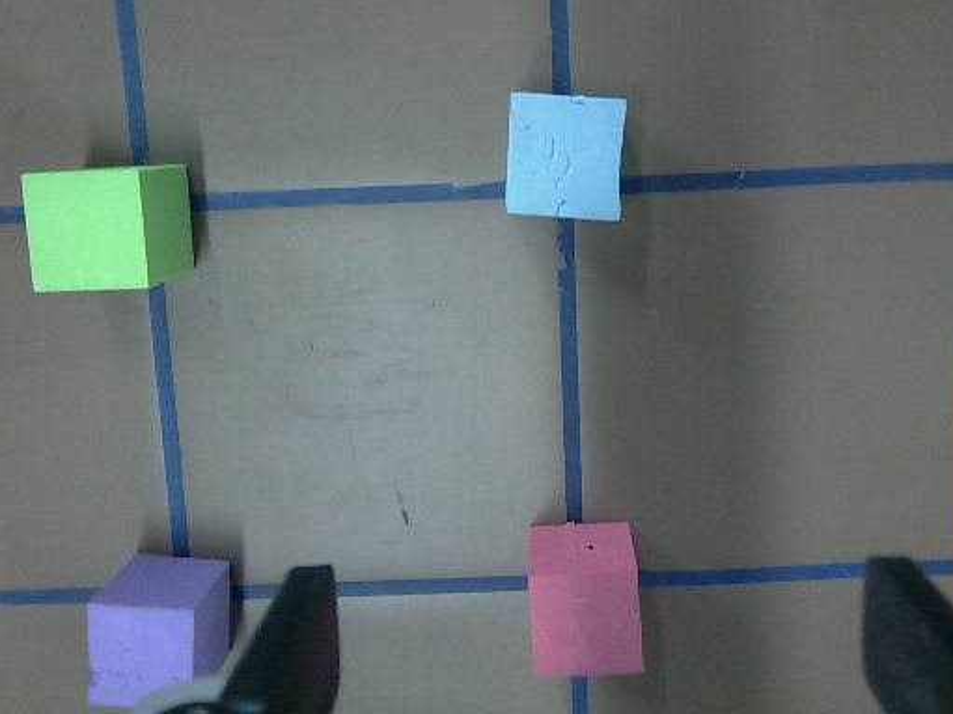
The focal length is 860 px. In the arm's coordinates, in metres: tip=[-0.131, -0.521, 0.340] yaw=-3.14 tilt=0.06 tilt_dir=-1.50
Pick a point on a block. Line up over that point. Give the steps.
Block: at (109, 228)
Where the gripper would land: (556, 336)
Error right in the image ≈ -0.232 m
Error up in the image ≈ 0.068 m
Image right, in the arm's axes = (cos(yaw), sin(yaw)) = (cos(-3.14), sin(-3.14)) = (-1.000, -0.002)
Image up, in the arm's axes = (-sin(yaw), cos(yaw)) = (0.002, -1.000)
Move = error right * image right + error up * image up = -0.232 * (-1.000, -0.002) + 0.068 * (0.002, -1.000) = (0.232, -0.068) m
New position = tip + move = (-0.131, -0.521) + (0.232, -0.068) = (0.101, -0.589) m
Distance to move = sqrt(0.232^2 + (-0.068)^2) = 0.242 m
Lined up before the move (within 0.02 m)? 0.242 >= 0.02, so no
